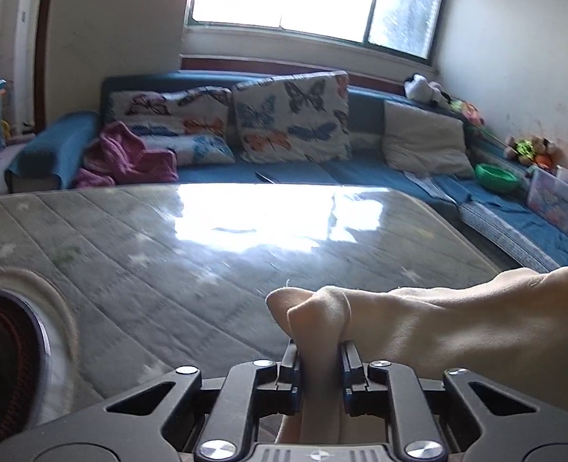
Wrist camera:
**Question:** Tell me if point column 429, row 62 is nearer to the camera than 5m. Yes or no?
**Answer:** Yes.

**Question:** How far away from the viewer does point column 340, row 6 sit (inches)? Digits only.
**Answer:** 94.0

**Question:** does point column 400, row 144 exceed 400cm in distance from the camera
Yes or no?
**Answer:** No.

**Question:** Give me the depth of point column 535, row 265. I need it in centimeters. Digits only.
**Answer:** 114.3

